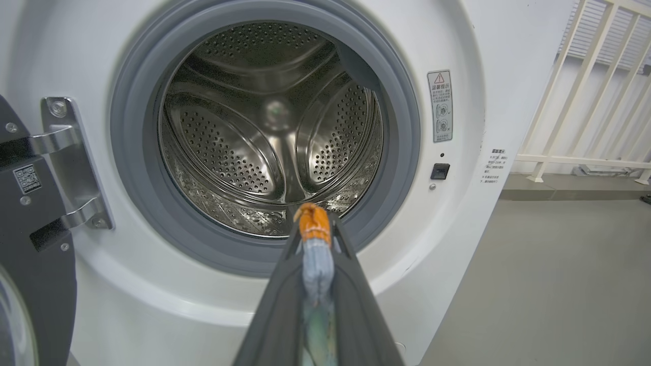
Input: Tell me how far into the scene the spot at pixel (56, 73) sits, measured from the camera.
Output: 20.3 centimetres
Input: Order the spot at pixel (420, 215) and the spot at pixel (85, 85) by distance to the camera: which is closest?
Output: The spot at pixel (85, 85)
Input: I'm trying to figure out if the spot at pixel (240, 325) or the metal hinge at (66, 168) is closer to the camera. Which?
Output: The metal hinge at (66, 168)
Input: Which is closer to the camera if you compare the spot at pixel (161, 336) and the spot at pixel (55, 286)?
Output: The spot at pixel (55, 286)
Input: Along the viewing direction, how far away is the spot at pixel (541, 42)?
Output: 25.3 centimetres
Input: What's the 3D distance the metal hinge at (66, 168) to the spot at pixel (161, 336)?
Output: 24.7 centimetres
